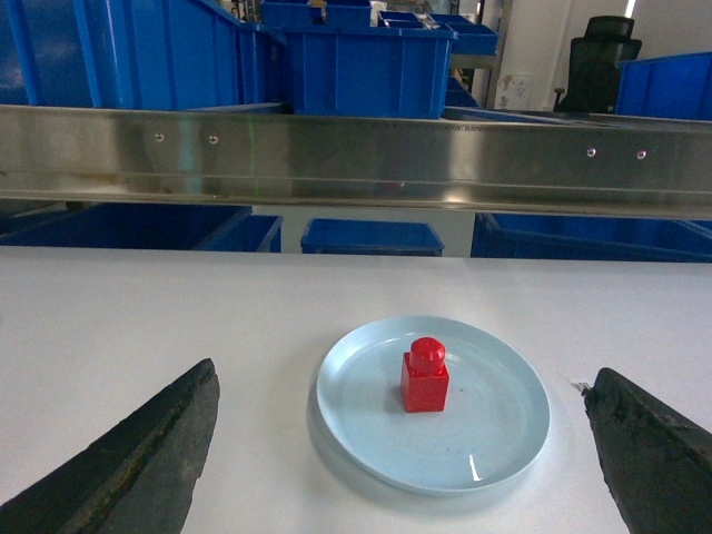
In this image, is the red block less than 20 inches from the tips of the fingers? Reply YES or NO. YES
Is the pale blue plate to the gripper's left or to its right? right
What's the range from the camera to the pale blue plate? about 13.2 inches
